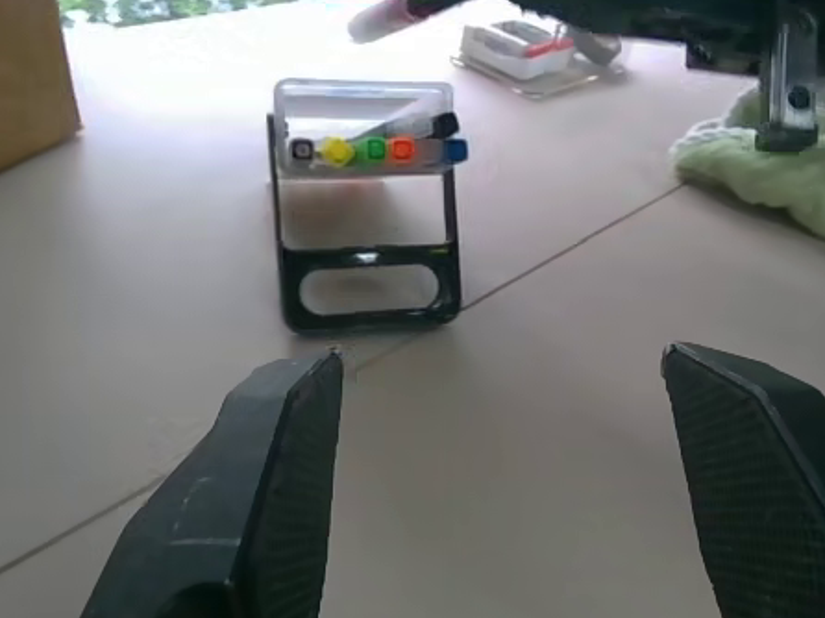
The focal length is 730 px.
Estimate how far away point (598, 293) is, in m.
0.369
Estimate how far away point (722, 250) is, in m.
0.421
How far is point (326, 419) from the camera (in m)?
0.090
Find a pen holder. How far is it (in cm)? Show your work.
Position in the image: (335, 134)
Edges: (368, 84), (368, 330)
Size in the image = 330 - 84 = 246 px
Actual size: about 11.1 cm
Distance = focal length * actual size / size in the image = 730 * 11.1 / 246 = 32.9 cm
